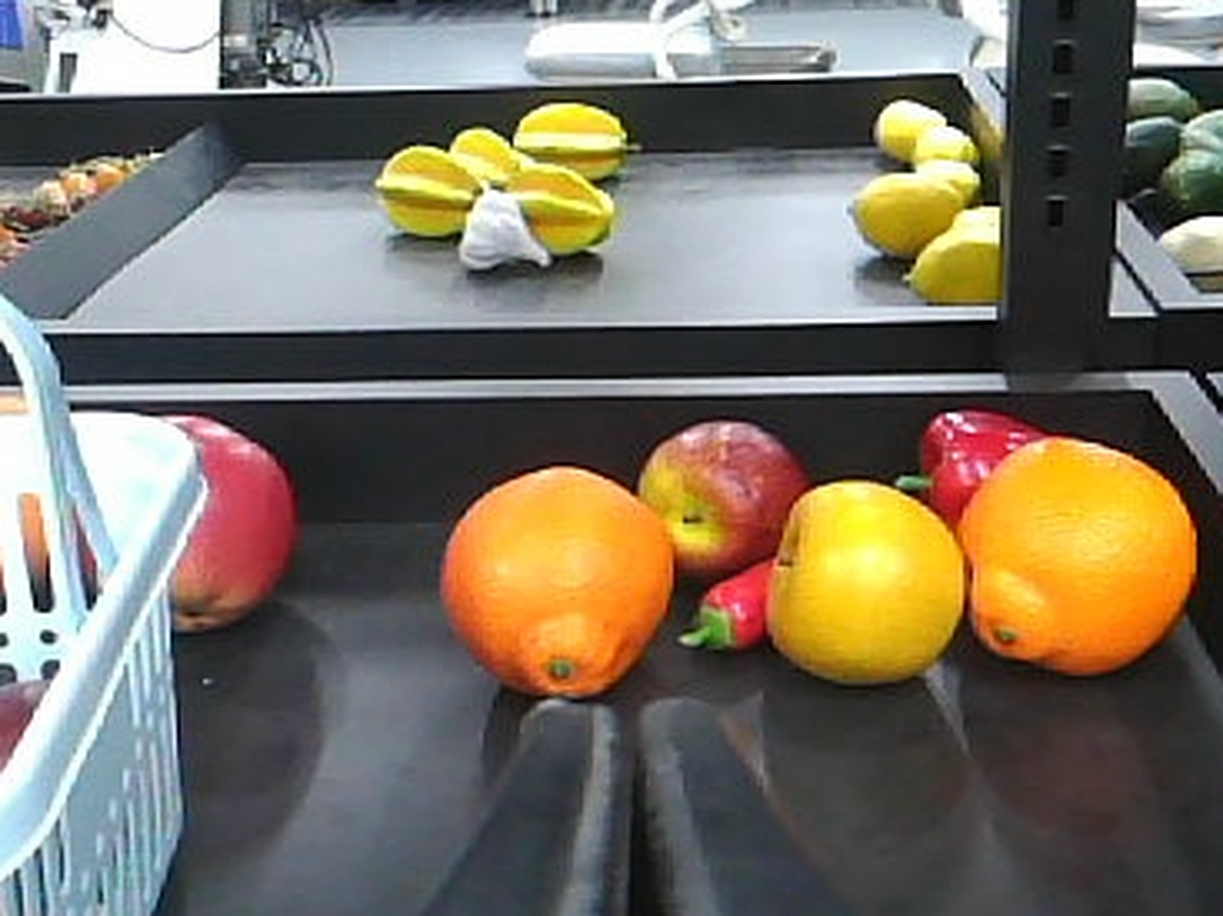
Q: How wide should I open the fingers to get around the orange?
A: 3.6 inches
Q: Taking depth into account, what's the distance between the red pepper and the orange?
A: 3.5 inches
